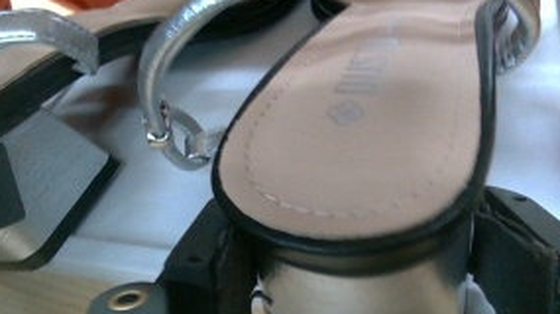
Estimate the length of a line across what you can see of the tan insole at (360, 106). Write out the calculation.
Actual span ≈ 4.7 cm
Opposite edges: (254, 101), (477, 113)
Apparent span = √((477 - 254)² + (113 - 101)²) = 223 px
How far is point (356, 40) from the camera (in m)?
0.104
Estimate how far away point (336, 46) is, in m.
0.103
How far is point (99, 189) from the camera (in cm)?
16.1
